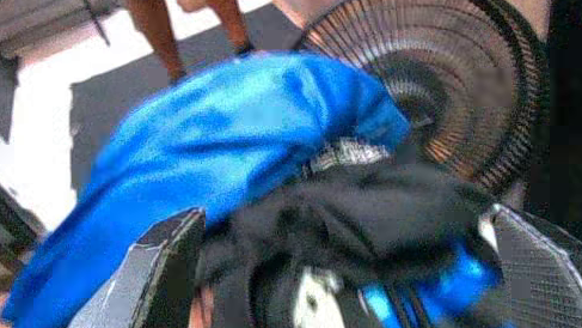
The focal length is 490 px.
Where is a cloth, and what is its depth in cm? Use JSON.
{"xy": [216, 140], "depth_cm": 29.0}
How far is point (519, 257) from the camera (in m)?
0.10
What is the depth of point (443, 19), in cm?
51.8
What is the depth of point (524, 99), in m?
0.57
